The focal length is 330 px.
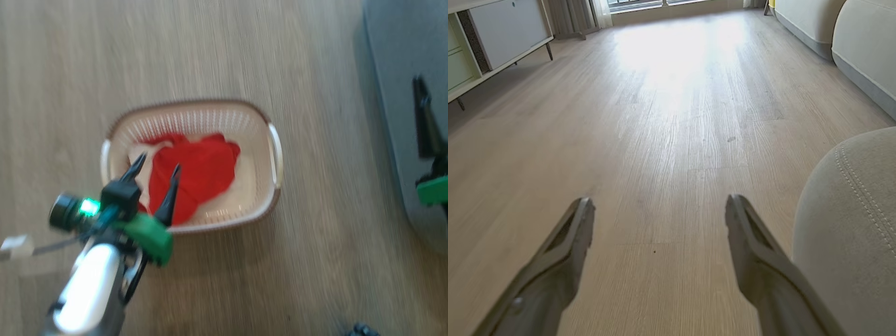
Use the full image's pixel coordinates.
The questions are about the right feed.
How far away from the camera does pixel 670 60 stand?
197.9 cm

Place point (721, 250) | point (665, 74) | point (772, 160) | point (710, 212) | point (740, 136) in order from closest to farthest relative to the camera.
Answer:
1. point (721, 250)
2. point (710, 212)
3. point (772, 160)
4. point (740, 136)
5. point (665, 74)

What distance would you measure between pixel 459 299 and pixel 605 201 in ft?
1.308

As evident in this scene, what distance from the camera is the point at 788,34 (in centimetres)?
206.7

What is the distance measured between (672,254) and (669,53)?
1.668m

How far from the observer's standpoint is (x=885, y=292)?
267mm

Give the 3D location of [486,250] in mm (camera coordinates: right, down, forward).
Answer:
(-468, 208, 825)

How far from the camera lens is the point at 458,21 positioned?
1.484m

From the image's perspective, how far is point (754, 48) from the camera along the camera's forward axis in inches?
76.08

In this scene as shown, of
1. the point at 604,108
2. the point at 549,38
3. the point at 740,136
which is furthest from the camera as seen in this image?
the point at 549,38

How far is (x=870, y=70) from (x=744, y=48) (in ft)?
3.264

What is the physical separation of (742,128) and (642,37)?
180.2 cm

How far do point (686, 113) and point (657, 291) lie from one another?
0.807 meters

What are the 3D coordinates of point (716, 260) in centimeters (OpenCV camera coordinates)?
(9.1, 19.1, 70.1)

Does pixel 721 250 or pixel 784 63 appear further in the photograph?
pixel 784 63

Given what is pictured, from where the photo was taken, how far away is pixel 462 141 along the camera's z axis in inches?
56.00

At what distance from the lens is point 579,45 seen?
2769 millimetres

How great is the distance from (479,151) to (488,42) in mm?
736

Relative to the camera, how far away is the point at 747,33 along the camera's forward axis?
7.317 ft

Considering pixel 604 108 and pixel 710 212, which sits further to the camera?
pixel 604 108

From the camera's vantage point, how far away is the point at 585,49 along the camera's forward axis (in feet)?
8.490

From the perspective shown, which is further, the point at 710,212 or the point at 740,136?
the point at 740,136

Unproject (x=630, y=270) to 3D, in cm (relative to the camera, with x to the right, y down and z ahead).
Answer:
(-8.9, 21.8, 71.0)
